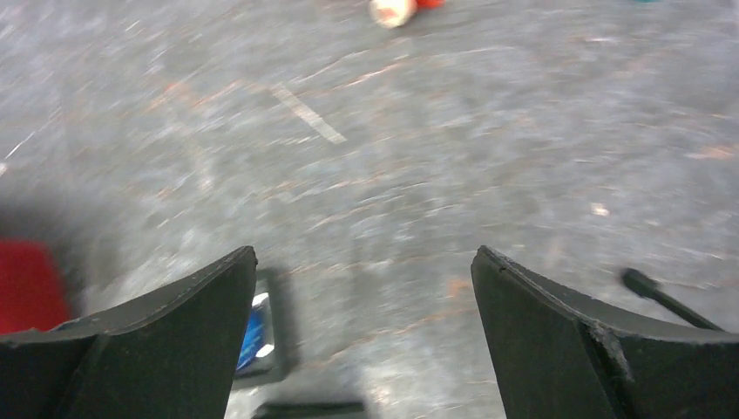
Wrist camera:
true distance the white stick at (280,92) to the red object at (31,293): 198 mm.
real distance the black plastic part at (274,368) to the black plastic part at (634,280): 248 mm.
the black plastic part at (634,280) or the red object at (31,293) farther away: The black plastic part.
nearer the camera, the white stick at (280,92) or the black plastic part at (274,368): The black plastic part.
